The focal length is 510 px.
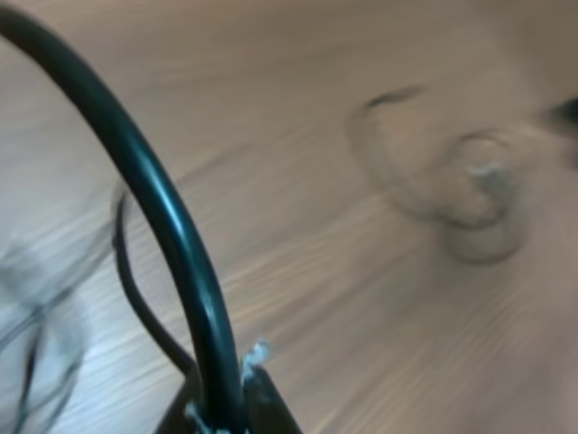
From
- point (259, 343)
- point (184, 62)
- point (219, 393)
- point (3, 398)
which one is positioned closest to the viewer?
point (219, 393)

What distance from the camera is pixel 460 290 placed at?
0.65m

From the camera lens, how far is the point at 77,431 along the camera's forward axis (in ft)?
1.27

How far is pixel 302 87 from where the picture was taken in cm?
64.2

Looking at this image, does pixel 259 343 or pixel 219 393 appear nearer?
pixel 219 393

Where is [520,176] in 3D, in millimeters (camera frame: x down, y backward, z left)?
(-60, -791, -340)

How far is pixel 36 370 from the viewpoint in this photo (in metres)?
0.39

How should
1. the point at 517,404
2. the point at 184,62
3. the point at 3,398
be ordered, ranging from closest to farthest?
the point at 3,398
the point at 184,62
the point at 517,404

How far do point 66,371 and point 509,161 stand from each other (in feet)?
2.22

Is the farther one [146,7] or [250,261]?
[146,7]

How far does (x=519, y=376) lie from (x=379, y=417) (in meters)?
0.22

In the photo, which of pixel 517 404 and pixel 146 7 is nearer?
pixel 146 7

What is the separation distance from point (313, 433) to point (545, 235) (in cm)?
47.8

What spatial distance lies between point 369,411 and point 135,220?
299 mm

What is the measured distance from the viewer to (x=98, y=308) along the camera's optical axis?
426mm

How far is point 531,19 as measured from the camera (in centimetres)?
91.6

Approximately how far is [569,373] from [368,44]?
50.8 cm

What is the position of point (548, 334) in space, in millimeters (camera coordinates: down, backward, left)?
(150, -692, -332)

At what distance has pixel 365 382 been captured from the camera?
531 mm

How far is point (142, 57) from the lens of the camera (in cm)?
54.2

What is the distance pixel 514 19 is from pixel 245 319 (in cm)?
76.5

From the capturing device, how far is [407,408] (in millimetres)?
546

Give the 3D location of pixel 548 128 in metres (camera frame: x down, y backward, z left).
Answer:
(-0.146, -0.880, -0.424)
